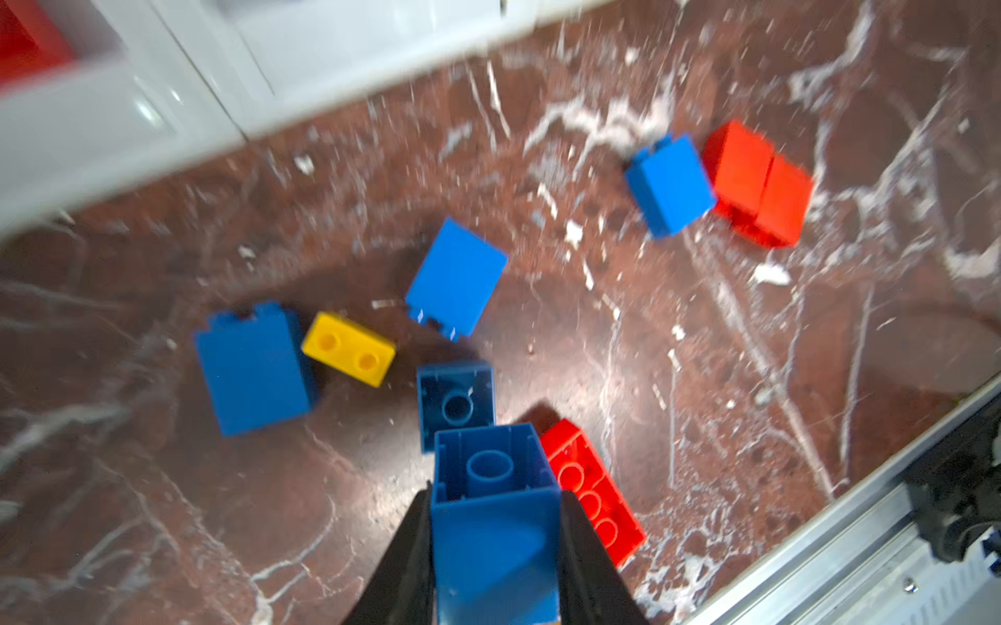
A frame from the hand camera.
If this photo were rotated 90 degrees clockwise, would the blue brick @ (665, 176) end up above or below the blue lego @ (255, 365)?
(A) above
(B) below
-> B
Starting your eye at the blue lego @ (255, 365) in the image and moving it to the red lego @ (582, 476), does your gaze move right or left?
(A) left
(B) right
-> B
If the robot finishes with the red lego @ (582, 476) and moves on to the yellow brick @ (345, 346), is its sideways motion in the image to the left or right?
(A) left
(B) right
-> A
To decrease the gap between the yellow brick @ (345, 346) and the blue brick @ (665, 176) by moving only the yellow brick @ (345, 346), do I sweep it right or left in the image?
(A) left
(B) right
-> B
